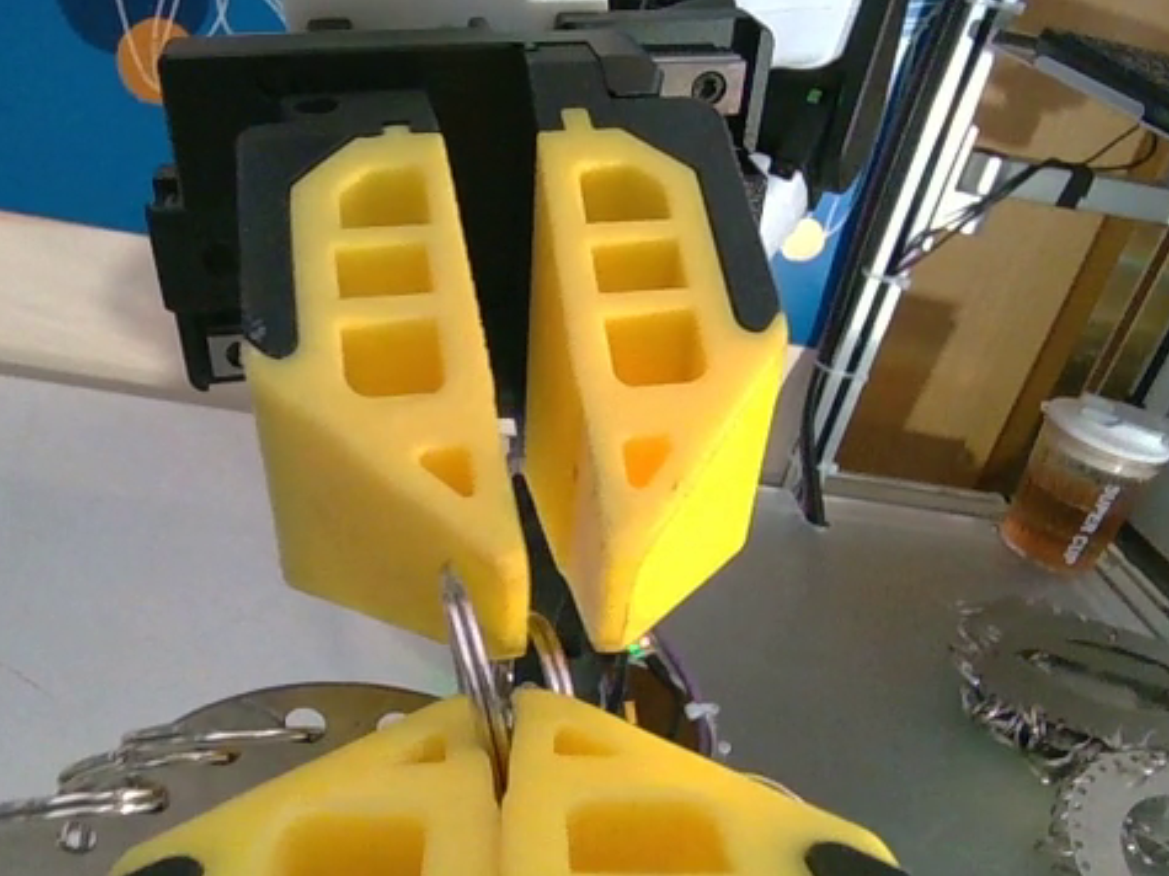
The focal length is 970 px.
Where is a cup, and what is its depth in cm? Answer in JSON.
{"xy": [1103, 449], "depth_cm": 73.6}
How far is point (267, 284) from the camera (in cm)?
10.9
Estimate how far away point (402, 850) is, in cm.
7.2
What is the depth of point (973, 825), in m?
0.533
